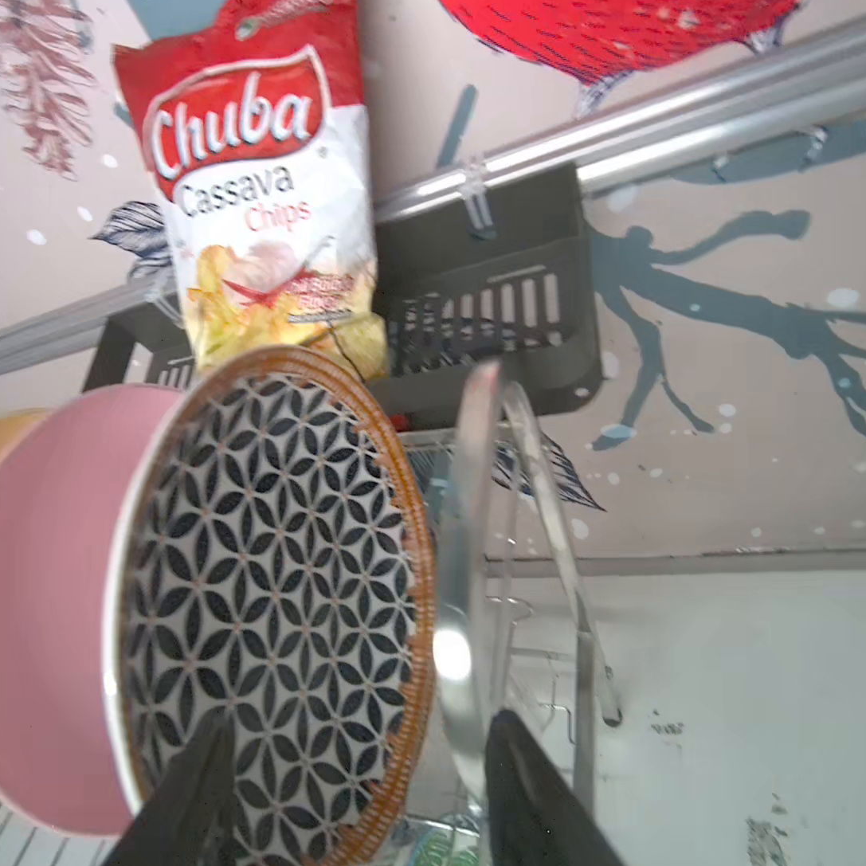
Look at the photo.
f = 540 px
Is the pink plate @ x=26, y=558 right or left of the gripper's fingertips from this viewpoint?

left

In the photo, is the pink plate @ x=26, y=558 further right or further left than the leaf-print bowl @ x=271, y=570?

left

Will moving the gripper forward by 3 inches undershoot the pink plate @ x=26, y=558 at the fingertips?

yep

